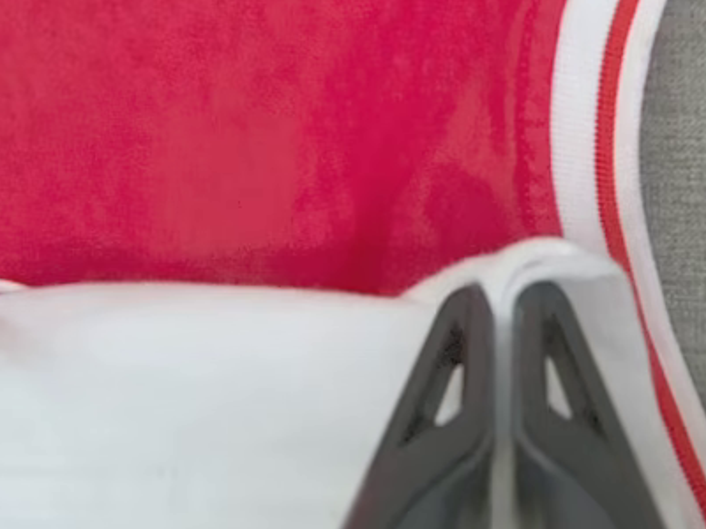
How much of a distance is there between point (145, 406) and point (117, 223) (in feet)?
0.21

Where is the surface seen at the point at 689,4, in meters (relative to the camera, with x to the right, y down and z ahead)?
(0.062, -0.048, 0.150)

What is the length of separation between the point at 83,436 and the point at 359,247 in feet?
0.19

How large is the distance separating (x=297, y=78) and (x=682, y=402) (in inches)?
3.72

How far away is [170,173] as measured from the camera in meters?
0.18

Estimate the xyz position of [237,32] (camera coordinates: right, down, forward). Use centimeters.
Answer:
(-2.3, -4.7, 17.8)

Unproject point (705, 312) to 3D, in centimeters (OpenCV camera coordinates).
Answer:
(6.3, 0.9, 15.1)

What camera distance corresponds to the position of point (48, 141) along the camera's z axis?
0.20 m

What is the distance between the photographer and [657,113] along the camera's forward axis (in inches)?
6.01

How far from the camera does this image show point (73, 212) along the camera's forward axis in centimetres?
19.4

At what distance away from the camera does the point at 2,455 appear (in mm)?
144

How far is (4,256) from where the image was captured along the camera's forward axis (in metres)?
0.20

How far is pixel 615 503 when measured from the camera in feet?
0.22

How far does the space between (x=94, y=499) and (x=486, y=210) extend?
0.08m

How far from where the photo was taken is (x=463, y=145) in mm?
157

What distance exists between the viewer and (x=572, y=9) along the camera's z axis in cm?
14.5
